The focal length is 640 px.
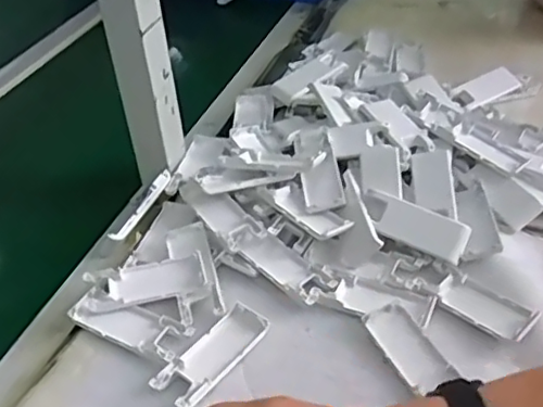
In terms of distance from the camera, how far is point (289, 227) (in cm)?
61.6

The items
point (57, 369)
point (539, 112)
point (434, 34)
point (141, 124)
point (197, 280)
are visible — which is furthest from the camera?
point (434, 34)

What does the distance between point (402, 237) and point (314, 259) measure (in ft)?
0.279

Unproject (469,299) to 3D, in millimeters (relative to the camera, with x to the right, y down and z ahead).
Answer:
(173, 84, 557)

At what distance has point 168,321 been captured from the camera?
55.3 centimetres

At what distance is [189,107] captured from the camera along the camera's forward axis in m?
1.219

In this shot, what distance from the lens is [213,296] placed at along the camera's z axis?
56.7 cm

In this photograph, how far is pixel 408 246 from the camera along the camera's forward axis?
1.946ft

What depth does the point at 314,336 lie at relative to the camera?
542mm

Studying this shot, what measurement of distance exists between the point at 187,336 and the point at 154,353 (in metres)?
0.030

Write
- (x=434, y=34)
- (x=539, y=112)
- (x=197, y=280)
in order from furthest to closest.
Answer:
1. (x=434, y=34)
2. (x=539, y=112)
3. (x=197, y=280)

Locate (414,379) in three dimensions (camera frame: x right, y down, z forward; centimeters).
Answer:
(11.2, 13.8, 50.0)

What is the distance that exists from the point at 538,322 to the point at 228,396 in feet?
0.842

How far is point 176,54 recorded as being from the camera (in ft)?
3.758

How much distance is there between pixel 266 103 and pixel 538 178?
1.069ft

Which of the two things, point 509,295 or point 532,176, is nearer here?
point 509,295

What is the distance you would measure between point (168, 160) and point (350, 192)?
0.194 m

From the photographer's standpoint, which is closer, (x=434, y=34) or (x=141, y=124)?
(x=141, y=124)

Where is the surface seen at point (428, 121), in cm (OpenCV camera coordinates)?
(17.2, -9.0, 69.6)

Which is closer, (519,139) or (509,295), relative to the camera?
(509,295)

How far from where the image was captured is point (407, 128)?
68.6cm

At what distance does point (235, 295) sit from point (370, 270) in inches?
4.94

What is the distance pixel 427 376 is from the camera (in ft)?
1.634
